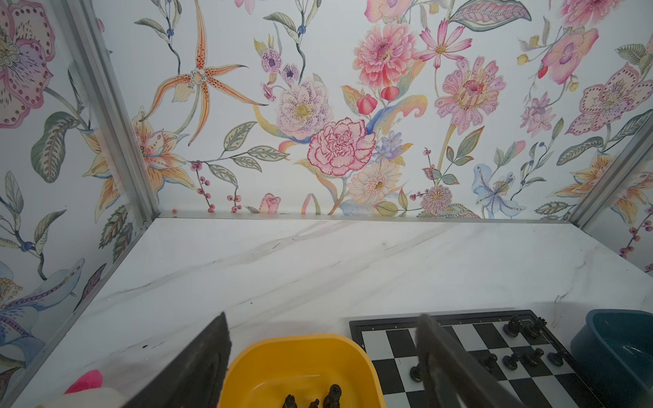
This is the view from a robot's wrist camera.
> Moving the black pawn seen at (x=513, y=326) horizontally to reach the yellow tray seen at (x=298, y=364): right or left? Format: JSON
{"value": "left"}
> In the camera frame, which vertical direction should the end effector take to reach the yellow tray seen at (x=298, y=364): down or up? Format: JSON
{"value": "down"}
